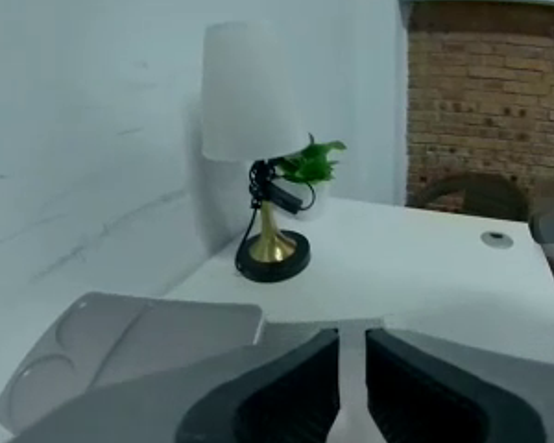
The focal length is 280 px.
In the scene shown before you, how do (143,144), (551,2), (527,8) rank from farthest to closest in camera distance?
(527,8) > (551,2) > (143,144)

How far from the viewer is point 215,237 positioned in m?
0.568

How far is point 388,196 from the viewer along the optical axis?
1327 millimetres

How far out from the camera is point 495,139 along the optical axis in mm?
1067

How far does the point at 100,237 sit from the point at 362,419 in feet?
1.277

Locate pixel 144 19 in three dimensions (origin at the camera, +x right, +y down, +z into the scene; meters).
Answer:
(-0.210, -0.285, 0.351)

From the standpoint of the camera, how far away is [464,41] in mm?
946

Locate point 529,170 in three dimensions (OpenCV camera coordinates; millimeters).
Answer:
(1263, -245, 1029)

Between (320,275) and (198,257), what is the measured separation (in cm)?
23.2

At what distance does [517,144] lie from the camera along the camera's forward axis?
101.2 cm

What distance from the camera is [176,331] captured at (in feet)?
0.960

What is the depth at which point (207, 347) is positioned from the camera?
0.268 meters

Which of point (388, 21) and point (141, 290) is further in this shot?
point (388, 21)

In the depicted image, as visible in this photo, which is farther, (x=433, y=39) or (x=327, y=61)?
(x=433, y=39)

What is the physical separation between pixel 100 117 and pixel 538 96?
1587 millimetres

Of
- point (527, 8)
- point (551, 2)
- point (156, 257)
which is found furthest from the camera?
point (527, 8)

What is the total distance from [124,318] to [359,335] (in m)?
0.268

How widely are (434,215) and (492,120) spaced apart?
0.956 meters

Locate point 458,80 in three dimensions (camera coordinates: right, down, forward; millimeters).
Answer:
(847, -688, 1045)

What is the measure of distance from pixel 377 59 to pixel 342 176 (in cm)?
54.7

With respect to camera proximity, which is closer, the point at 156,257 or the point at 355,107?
the point at 156,257

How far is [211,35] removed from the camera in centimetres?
31.0

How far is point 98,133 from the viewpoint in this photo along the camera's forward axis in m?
0.350
